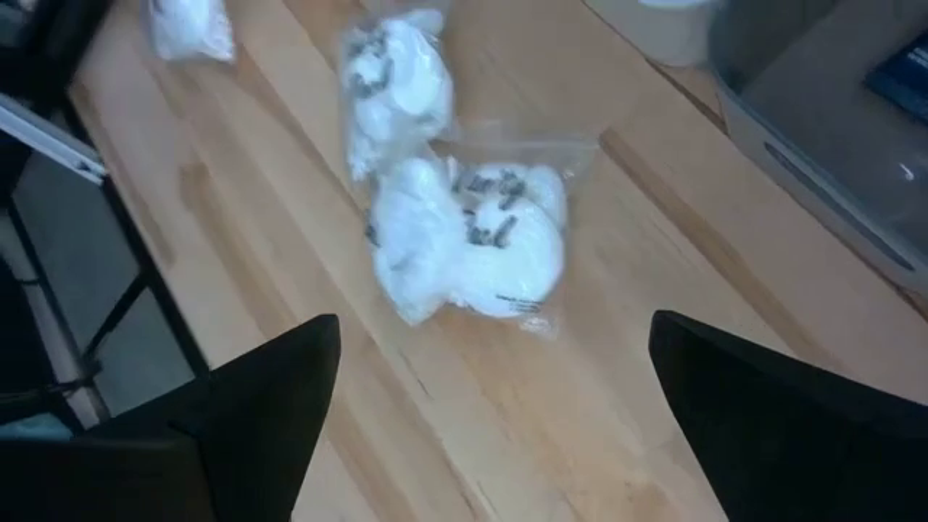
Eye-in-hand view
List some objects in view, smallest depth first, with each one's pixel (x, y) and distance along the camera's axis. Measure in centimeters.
- clear plastic bin: [795, 97]; 20.4 cm
- clear plastic bag: [479, 224]; 24.4 cm
- clear plastic bag: [396, 86]; 25.5 cm
- clear plastic bag: [180, 29]; 35.2 cm

